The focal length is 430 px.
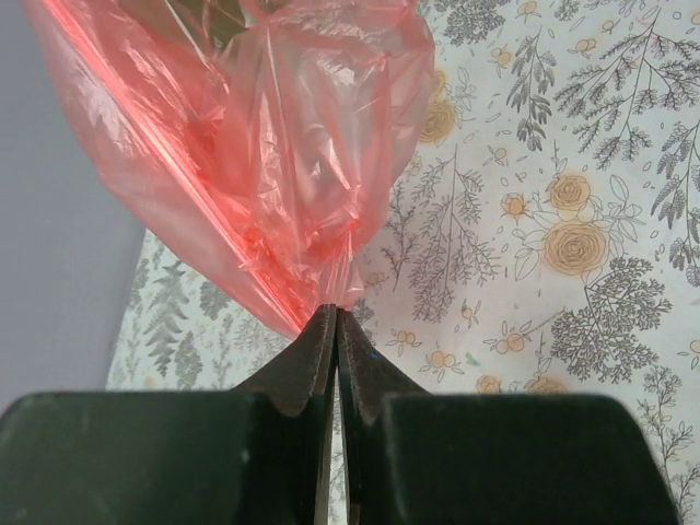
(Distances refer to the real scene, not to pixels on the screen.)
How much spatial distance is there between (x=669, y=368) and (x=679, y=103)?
173 mm

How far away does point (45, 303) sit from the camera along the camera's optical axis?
1.887ft

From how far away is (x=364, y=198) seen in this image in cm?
15.7

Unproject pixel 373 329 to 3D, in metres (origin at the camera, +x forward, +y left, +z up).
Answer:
(0.378, -0.028, -0.056)

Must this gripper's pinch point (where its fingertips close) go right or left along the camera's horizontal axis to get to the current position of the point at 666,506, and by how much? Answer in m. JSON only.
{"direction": "right", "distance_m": 0.024}

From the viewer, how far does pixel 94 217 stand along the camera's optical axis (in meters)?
0.623

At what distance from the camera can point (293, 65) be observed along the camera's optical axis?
15.7 cm

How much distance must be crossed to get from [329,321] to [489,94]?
12.45 inches

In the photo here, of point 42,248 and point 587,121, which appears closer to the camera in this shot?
point 587,121

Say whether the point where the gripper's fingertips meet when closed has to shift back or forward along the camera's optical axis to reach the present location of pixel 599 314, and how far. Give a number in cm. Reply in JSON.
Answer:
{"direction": "forward", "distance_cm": 12.9}

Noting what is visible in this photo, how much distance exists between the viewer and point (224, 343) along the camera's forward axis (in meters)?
0.492

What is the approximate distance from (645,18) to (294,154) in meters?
0.311

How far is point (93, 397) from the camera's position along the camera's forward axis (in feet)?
0.111

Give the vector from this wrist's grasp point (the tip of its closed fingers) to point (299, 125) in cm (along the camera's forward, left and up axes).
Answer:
(0.7, 1.4, 7.0)

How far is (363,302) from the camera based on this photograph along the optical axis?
0.391 m

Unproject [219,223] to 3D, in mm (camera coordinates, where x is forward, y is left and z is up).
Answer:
(161, 46, 16)

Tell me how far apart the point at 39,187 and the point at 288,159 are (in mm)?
571

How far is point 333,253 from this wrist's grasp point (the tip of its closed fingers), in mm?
25

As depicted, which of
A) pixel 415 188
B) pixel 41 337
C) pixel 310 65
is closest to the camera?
pixel 310 65

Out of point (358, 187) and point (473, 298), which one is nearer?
point (358, 187)

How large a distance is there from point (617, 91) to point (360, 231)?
0.266m

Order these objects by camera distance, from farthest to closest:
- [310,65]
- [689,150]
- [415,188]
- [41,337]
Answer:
[41,337] → [415,188] → [689,150] → [310,65]

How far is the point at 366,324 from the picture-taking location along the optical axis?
0.383 m

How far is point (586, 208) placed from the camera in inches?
11.76

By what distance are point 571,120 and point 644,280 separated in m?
0.130

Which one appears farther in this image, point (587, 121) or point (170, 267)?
point (170, 267)

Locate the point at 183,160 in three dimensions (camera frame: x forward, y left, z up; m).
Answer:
(0.164, 0.061, 0.041)
